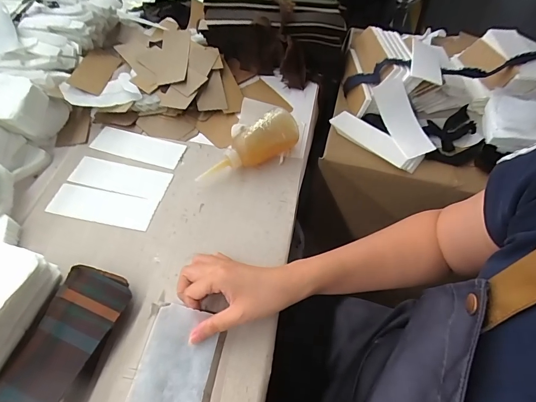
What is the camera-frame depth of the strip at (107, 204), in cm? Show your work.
Opposite edges: (53, 197), (152, 217)
Physical span across the view: about 14.6 cm
Span in the image = sqrt((152 - 53)^2 + (217 - 197)^2) = 101 px
Focal length: about 350 px
Depth = focal length * physical span / span in the image = 350 * 14.6 / 101 = 50.6 cm
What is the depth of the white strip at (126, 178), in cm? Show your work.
Opposite edges: (74, 169), (167, 188)
Physical span across the view: about 14.4 cm
Span in the image = sqrt((167 - 74)^2 + (188 - 169)^2) = 95 px
Depth = focal length * physical span / span in the image = 350 * 14.4 / 95 = 53.1 cm
